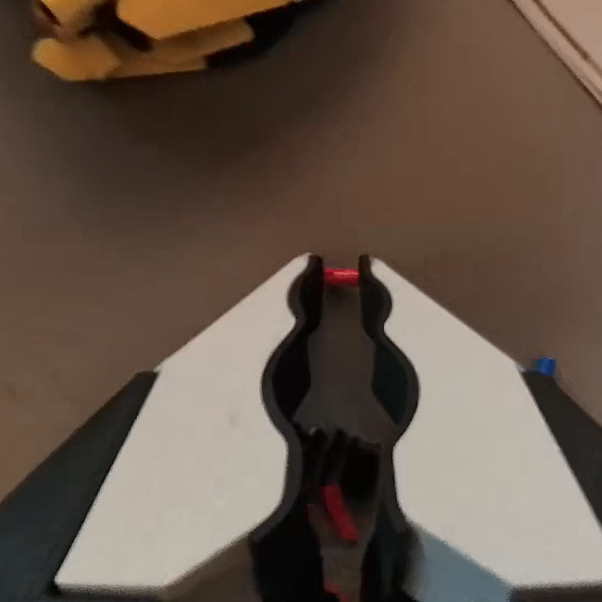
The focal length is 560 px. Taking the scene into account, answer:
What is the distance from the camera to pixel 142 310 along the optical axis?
0.144 metres

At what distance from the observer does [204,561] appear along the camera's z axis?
2.59 inches

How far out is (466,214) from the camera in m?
0.166

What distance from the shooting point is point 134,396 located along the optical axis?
92 millimetres

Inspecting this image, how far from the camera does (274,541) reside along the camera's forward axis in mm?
69

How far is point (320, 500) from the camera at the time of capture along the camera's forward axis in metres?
0.146

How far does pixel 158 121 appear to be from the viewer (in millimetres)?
151

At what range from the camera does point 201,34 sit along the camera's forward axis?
0.140m

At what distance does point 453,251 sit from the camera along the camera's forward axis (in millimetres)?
164
